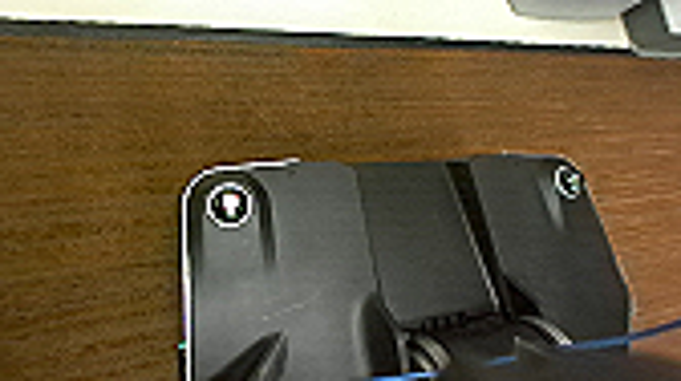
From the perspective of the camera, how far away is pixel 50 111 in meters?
0.638

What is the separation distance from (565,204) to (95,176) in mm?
755

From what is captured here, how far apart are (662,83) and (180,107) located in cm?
123.1

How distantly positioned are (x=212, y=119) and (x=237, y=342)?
0.399 meters

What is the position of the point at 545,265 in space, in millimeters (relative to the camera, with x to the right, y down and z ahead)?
(307, 112, 552)

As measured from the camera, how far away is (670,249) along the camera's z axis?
864mm

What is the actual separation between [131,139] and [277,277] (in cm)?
36.9

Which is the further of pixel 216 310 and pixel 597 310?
pixel 597 310

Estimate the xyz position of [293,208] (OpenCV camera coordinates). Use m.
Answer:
(-0.060, 0.023, 0.475)

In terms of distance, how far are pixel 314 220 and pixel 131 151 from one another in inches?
13.37

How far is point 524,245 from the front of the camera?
0.553 metres

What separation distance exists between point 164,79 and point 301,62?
286mm

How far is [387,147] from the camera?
65.5 centimetres

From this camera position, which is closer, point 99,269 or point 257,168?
point 257,168

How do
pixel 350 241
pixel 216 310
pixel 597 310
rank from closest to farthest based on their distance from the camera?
pixel 216 310
pixel 350 241
pixel 597 310

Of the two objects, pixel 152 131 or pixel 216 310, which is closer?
pixel 216 310

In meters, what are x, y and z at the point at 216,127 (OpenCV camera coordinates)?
(-0.215, -0.110, 0.639)

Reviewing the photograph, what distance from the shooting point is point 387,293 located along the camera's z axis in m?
0.497

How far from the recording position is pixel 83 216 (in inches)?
22.69

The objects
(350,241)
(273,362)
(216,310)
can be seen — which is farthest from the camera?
(350,241)

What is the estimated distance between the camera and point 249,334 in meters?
0.414

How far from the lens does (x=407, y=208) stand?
1.848 feet

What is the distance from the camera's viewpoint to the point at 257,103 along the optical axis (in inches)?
28.24
